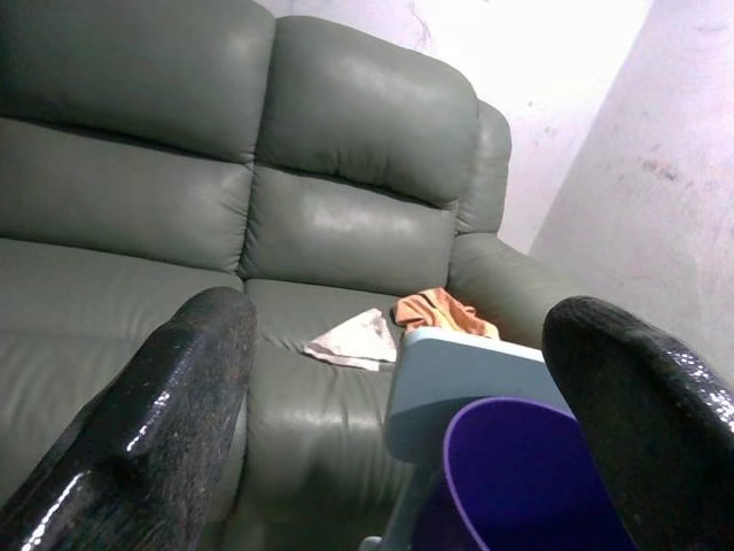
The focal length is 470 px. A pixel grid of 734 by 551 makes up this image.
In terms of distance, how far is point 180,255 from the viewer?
956mm

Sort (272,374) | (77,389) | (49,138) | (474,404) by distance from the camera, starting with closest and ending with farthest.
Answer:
(474,404) < (77,389) < (272,374) < (49,138)

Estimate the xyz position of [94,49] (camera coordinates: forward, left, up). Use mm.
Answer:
(874, 515, 419)

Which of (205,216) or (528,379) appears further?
(205,216)

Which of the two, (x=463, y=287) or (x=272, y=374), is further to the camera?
(x=463, y=287)

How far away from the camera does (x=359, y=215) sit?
1088 mm

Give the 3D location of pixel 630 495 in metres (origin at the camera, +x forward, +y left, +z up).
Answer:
(0.075, -0.042, -0.036)

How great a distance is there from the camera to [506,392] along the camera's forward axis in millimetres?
586

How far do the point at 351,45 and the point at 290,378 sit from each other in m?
0.746

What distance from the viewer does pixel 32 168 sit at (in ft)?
2.880

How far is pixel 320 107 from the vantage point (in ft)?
3.303

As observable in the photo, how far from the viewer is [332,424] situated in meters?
0.690

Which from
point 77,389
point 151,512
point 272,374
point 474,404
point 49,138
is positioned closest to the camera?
point 151,512

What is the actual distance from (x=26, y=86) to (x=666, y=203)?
1508 millimetres

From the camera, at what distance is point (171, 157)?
966 mm

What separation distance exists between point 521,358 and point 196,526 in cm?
54.1

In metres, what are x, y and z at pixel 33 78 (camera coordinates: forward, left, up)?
(0.865, 0.621, 0.361)

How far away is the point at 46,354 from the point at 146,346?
2.275ft

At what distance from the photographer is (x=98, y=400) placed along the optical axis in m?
0.063

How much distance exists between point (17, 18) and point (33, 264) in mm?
447

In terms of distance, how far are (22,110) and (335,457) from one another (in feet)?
2.831

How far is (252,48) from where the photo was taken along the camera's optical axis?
0.969 metres

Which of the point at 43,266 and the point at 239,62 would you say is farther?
the point at 239,62
